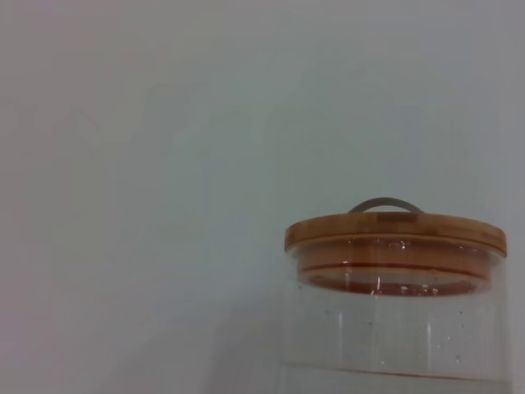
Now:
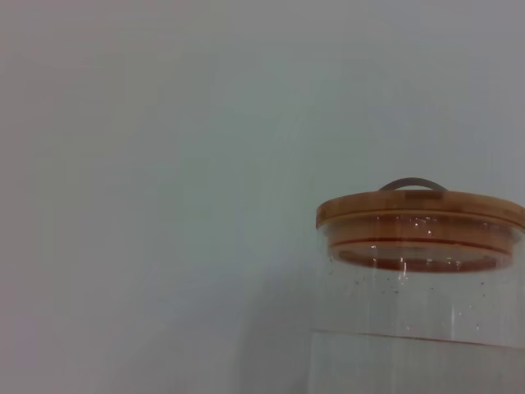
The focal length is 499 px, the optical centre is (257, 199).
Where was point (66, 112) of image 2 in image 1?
[18, 127]
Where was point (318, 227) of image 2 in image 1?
[287, 251]
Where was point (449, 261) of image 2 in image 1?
[425, 289]
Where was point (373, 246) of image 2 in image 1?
[347, 273]
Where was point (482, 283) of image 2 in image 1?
[460, 310]
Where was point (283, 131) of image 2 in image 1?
[251, 149]
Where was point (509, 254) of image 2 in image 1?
[487, 279]
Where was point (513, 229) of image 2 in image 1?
[491, 252]
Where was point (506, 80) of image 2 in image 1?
[477, 98]
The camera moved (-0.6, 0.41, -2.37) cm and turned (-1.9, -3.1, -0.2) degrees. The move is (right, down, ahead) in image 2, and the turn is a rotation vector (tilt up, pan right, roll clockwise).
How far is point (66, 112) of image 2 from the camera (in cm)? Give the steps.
Same point in image 1: (18, 127)
Lens distortion: small
Corrected for the turn = (18, 127) rotated by (1.9, 3.1, 0.2) degrees = (50, 111)
Disparity in x = 50 - 66 = -16 px
Pixels from centre = 50 - 257 = -207 px
Depth = (focal length * move right - pixels from centre * move ahead) / disparity = (499 * (-0.6) - (-207) * (-2.37)) / (-16) = (-299.4 - 490.59) / (-16) = -789.99 / (-16) = 49.4 cm
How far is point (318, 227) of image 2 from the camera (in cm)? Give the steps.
Same point in image 1: (287, 251)
Lens distortion: small
Corrected for the turn = (287, 251) rotated by (1.9, 3.1, 0.2) degrees = (314, 235)
Disparity in y = 235 - 227 = 8 px, too small to triangulate
Estimated depth ≈ 37.5 cm
